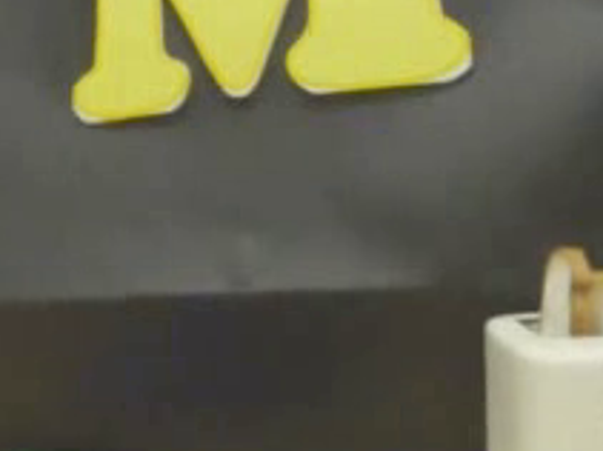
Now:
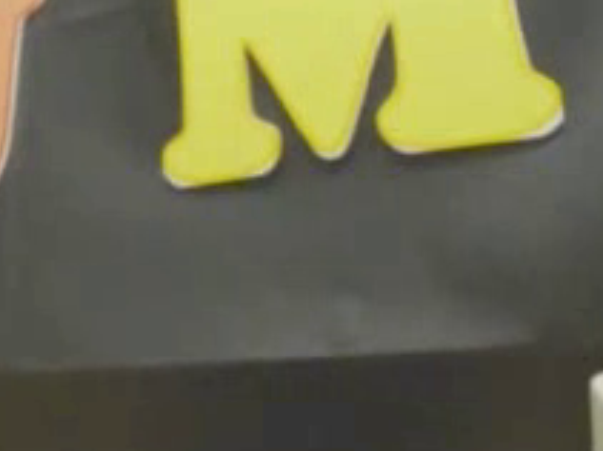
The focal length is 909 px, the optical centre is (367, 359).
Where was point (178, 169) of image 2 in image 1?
[88, 105]
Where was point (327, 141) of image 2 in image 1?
[235, 79]
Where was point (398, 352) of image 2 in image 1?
[294, 293]
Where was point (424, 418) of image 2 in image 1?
[318, 360]
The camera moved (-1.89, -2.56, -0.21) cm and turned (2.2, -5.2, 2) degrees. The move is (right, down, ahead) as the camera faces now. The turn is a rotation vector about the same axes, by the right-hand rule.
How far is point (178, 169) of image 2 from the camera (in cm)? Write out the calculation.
Match in image 1: (88, 105)
Lens distortion: too large to triangulate
Depth by eye ≈ 81.1 cm
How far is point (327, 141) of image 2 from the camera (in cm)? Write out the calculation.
Match in image 1: (235, 79)
Lens distortion: too large to triangulate
Depth by eye ≈ 75.7 cm
